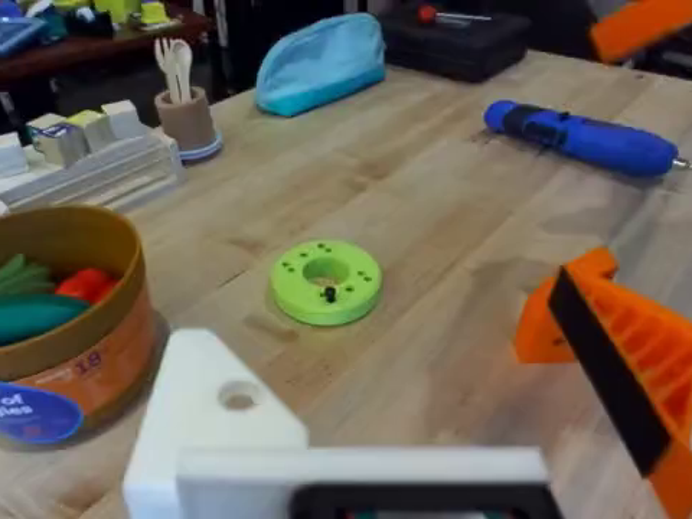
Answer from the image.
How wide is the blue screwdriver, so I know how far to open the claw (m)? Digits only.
0.043
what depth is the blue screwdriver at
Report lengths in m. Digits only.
0.540
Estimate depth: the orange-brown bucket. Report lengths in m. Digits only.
0.284
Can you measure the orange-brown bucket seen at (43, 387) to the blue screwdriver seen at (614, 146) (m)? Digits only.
0.559
